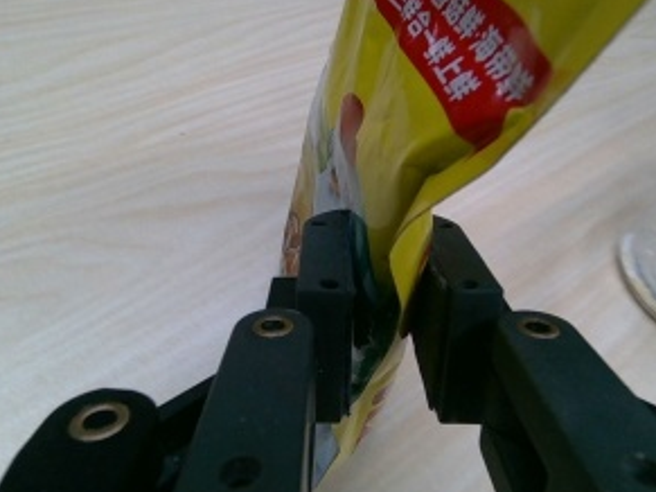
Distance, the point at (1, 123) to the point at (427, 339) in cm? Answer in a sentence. The distance separating the point at (1, 123) and the point at (427, 339) is roughly 21.3 cm.
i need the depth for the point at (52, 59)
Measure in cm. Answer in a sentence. Measured from the camera, the point at (52, 59) is 24.7 cm away.
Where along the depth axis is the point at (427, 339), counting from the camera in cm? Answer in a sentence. Seen from the camera, the point at (427, 339) lies at a depth of 8.9 cm.
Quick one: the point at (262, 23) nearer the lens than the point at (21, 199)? no
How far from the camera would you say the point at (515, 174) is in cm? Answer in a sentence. Measured from the camera, the point at (515, 174) is 25.5 cm away.
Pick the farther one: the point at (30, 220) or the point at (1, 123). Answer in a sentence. Checking the point at (30, 220) against the point at (1, 123), the farther from the camera turns out to be the point at (1, 123).
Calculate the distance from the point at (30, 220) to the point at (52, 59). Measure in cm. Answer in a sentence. As the crow flies, the point at (30, 220) to the point at (52, 59) is 10.5 cm.
